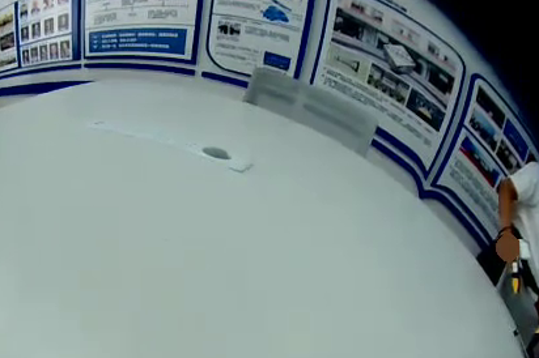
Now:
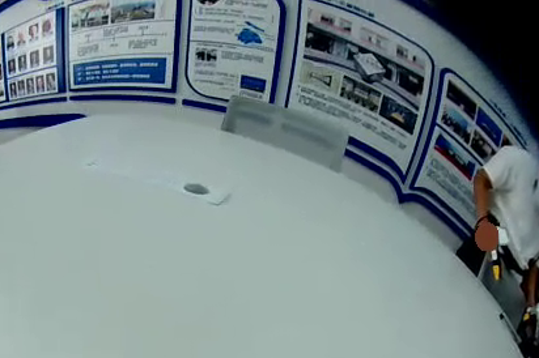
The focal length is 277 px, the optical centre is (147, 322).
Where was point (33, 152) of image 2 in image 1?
[38, 112]
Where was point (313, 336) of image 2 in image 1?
[348, 339]
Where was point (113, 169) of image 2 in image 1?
[123, 129]
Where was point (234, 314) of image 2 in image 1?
[260, 303]
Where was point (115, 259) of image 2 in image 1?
[116, 225]
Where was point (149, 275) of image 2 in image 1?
[157, 246]
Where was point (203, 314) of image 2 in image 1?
[222, 301]
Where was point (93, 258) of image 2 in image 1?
[89, 222]
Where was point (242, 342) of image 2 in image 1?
[269, 342]
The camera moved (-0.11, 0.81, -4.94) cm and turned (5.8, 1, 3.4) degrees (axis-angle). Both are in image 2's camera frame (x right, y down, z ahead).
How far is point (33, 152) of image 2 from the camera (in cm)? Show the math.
In image 1: (38, 112)
Lens distortion: too large to triangulate
Depth by eye ≈ 53.7 cm
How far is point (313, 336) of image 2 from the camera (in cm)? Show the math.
In image 1: (348, 339)
Lens distortion: too large to triangulate
Depth by eye ≈ 21.7 cm
